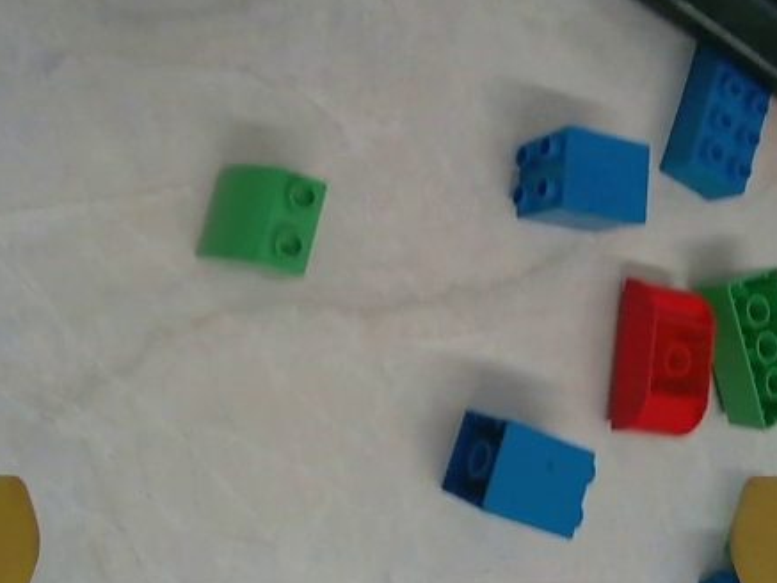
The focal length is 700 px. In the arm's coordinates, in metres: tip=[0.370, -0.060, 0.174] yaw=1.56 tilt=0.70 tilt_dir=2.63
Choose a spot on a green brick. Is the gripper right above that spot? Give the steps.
Green brick: pixel (265, 208)
Spot straight below the gripper: (209, 418)
Gap right in the image: about 0.011 m
Gap up in the image: about 0.066 m
Image right, in the arm's axes = (cos(yaw), sin(yaw)) = (cos(1.56), sin(1.56)) = (0.011, 1.000)
Image up, in the arm's axes = (-sin(yaw), cos(yaw)) = (-1.000, 0.011)
Move = gap right * image right + gap up * image up = 0.011 * (0.011, 1.000) + 0.066 * (-1.000, 0.011) = (-0.066, 0.012) m
Target = tip + move = (0.370, -0.060) + (-0.066, 0.012) = (0.304, -0.048) m
Distance to move = sqrt((-0.066)^2 + 0.012^2) = 0.067 m
Lined up (within 0.02 m)? 0.067 >= 0.02, so no
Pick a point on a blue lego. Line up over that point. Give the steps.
Blue lego: pixel (528, 479)
Spot straight below the gripper: (209, 418)
Gap right in the image: about 0.103 m
Gap up in the image: about -0.022 m
Image right, in the arm's axes = (cos(yaw), sin(yaw)) = (cos(1.56), sin(1.56)) = (0.011, 1.000)
Image up, in the arm's axes = (-sin(yaw), cos(yaw)) = (-1.000, 0.011)
Move = gap right * image right + gap up * image up = 0.103 * (0.011, 1.000) + (-0.022) * (-1.000, 0.011) = (0.023, 0.103) m
Target = tip + move = (0.370, -0.060) + (0.023, 0.103) = (0.393, 0.043) m
Distance to move = sqrt(0.023^2 + 0.103^2) = 0.106 m
Lined up to begin with (within 0.02 m)? 0.106 >= 0.02, so no
